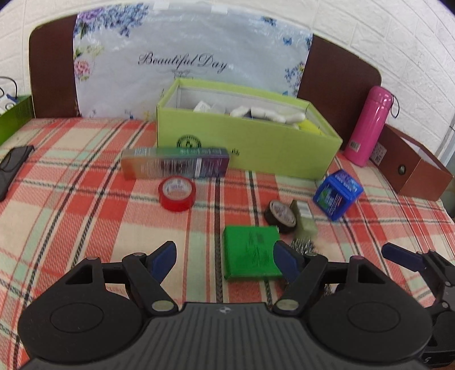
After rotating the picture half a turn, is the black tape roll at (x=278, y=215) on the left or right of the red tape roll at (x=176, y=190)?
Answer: left
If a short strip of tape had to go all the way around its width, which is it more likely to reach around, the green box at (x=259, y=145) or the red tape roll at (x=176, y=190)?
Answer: the red tape roll
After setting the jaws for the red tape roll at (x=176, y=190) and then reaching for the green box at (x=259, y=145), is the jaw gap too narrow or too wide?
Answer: too narrow
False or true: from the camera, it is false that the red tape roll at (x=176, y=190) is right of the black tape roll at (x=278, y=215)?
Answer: true
